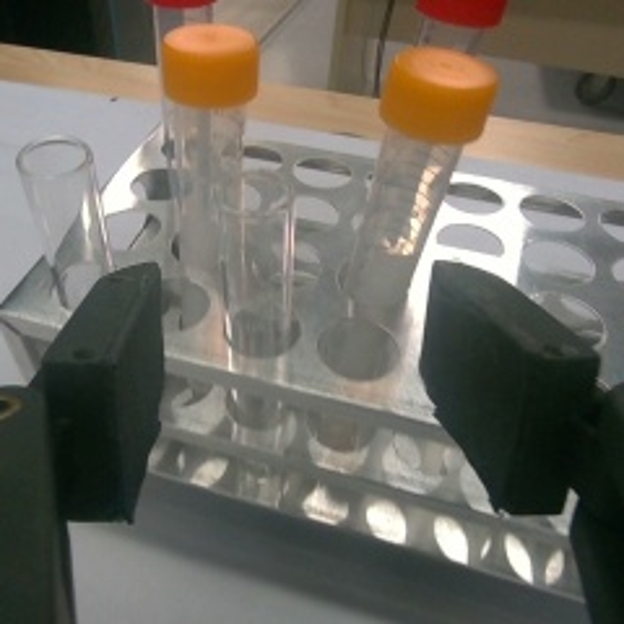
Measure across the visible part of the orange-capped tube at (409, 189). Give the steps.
True size ~ 5.9 cm
Opposite edges: (374, 304), (452, 53)
Size in pixels = sqrt((452 - 374)**2 + (304 - 53)**2) = 263 px
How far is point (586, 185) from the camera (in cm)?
31.0
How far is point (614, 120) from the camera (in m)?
1.837
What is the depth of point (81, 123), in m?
0.353
